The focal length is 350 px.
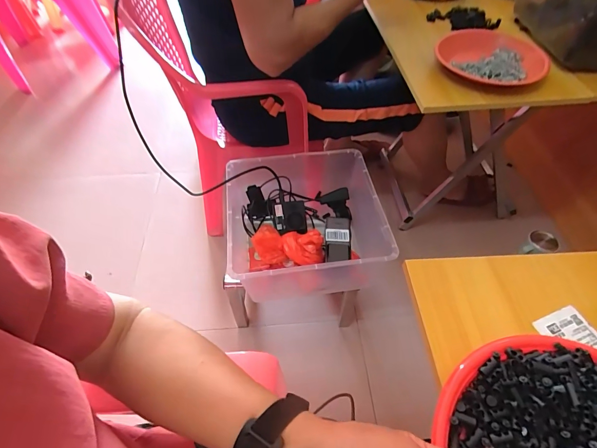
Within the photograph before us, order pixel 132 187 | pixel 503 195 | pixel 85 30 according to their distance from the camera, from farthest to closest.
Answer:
pixel 85 30
pixel 132 187
pixel 503 195

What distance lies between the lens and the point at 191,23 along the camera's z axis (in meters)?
0.614

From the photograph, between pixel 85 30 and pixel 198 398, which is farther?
pixel 85 30

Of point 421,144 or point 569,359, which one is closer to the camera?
point 569,359

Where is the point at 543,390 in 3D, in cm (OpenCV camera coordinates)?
(21.4, 14.5, 30.0)

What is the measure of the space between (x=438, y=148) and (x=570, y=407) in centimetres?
101.0

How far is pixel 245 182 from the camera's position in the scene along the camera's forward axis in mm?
758

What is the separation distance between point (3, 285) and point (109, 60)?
1.733 m

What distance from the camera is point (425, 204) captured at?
1.039 m

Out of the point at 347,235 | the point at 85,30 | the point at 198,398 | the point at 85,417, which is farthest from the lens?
the point at 85,30

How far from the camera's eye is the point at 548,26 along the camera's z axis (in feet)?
2.371

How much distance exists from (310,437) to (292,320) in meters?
0.665

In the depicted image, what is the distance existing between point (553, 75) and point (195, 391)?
0.807m

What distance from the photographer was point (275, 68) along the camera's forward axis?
62.1 cm

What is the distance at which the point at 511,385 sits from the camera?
0.309 m

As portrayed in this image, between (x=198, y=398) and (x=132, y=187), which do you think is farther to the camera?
(x=132, y=187)

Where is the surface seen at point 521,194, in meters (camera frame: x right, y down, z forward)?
(0.732, -0.098, 1.129)

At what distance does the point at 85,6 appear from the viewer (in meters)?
1.496

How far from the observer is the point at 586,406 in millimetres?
293

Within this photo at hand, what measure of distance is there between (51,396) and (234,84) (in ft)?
1.971

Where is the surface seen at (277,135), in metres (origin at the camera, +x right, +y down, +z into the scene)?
(-0.047, -0.207, 0.819)

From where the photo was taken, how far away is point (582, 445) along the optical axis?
0.921 feet

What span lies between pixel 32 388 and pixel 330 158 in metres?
0.671
